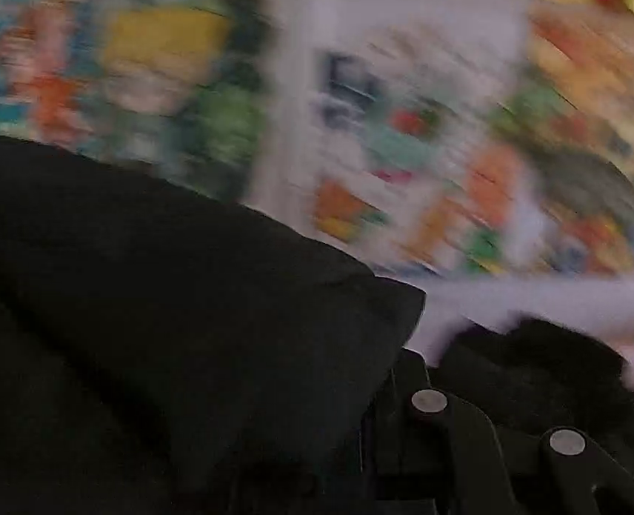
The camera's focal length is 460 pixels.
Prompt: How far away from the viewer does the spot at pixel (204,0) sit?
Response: Looking through the camera, the spot at pixel (204,0) is about 49.7cm away.

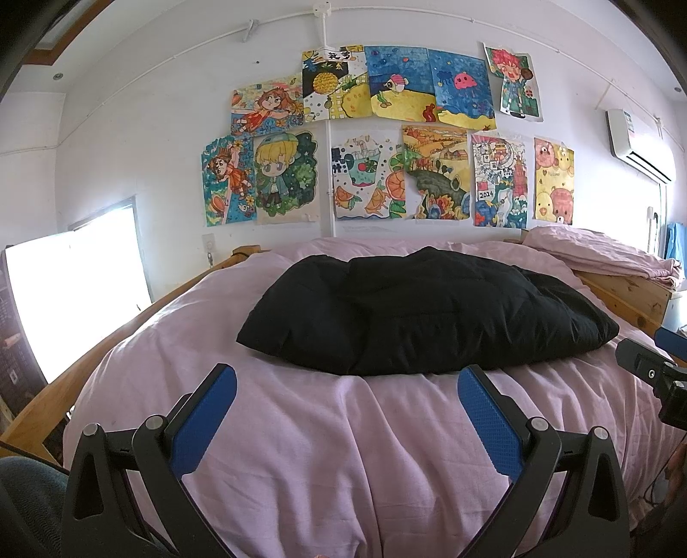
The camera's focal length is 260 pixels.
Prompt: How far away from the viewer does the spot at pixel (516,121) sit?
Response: Looking through the camera, the spot at pixel (516,121) is about 74.8cm away.

